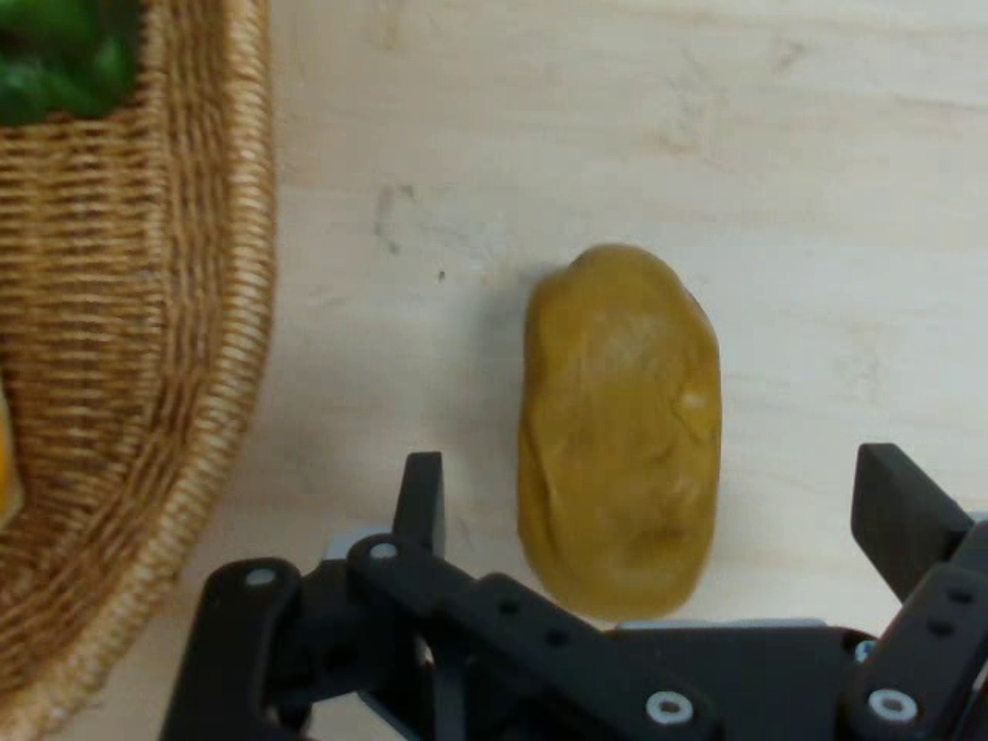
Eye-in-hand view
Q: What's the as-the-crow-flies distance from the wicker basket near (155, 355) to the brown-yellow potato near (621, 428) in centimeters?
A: 13.4 centimeters.
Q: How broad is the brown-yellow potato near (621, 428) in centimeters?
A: 4.8 centimeters.
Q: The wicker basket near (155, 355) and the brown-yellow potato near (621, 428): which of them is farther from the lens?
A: The wicker basket.
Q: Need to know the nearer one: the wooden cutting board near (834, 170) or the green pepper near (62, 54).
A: The green pepper.
